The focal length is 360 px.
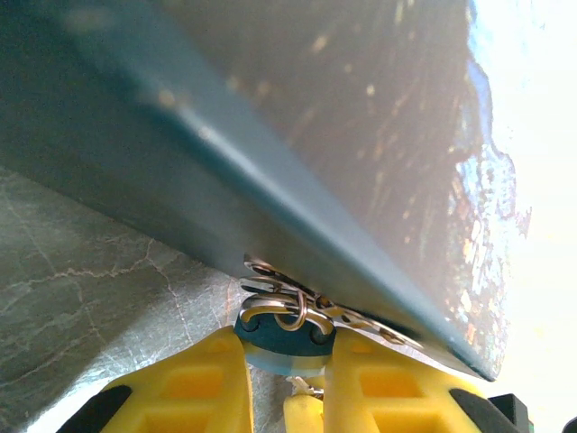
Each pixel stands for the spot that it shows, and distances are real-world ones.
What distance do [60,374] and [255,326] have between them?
4.7 cm

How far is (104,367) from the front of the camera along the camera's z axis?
0.298 ft

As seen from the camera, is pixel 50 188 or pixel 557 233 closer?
pixel 50 188

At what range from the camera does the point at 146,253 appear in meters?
0.096

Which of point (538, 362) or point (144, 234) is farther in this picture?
point (538, 362)

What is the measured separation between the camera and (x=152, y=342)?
3.98 inches

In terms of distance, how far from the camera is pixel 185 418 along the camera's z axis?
58 mm

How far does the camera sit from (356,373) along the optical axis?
6.9 centimetres

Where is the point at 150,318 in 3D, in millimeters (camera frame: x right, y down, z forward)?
(-38, 29, 100)

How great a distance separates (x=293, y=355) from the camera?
0.083 meters

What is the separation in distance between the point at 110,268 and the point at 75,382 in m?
0.029

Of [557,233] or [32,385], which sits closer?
[32,385]

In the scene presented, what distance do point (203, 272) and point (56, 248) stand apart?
0.044m

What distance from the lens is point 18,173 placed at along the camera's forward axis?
7.1 centimetres

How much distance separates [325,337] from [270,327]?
14 mm

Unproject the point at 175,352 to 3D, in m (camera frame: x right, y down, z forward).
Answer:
(-0.033, 0.041, 0.108)

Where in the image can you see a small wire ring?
(302, 311)

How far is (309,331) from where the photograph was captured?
88 millimetres
